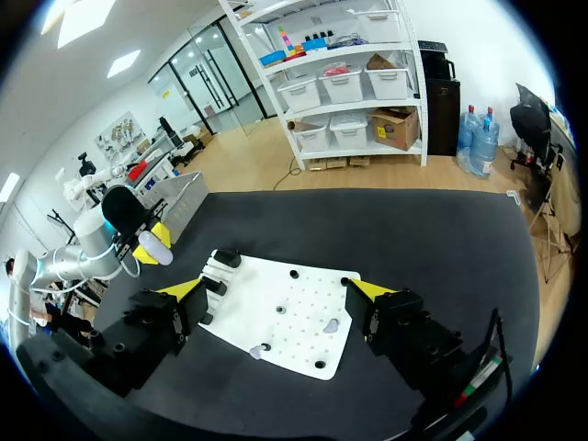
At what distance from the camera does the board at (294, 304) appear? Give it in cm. 26.0 cm
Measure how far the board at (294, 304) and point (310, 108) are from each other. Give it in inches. 56.1 in
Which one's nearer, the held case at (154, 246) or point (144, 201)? The held case at (154, 246)
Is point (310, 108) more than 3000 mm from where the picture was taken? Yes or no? No
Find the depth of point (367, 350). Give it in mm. 182 mm
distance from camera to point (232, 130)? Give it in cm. 374.3 cm
